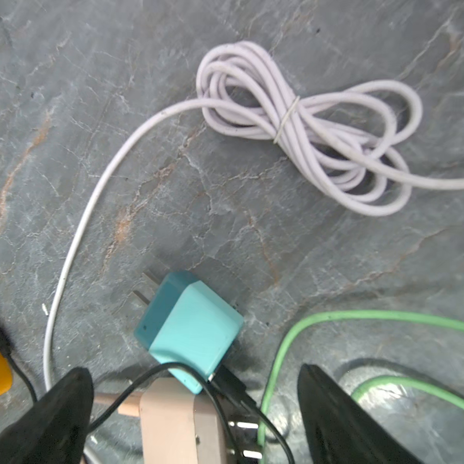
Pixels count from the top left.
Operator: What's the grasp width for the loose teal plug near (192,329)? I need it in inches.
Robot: 1.8 inches.
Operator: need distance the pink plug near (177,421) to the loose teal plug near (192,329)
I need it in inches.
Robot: 1.8 inches.
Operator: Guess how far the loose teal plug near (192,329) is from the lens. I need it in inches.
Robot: 5.1 inches.
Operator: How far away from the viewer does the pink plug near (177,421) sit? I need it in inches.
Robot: 5.2 inches.
